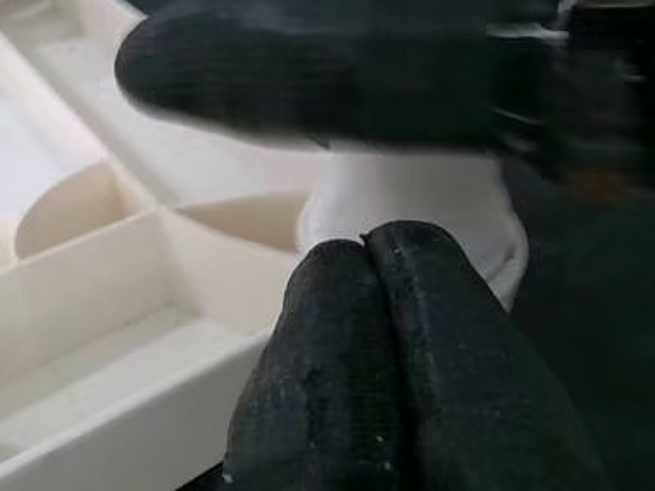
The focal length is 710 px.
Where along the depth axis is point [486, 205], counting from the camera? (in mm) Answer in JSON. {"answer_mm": 156}
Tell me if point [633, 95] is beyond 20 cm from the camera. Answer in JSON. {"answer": false}
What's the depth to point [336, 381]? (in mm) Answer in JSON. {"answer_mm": 63}
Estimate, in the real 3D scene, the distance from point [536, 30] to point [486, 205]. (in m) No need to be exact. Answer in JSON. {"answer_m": 0.07}
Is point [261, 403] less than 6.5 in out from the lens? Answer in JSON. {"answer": true}
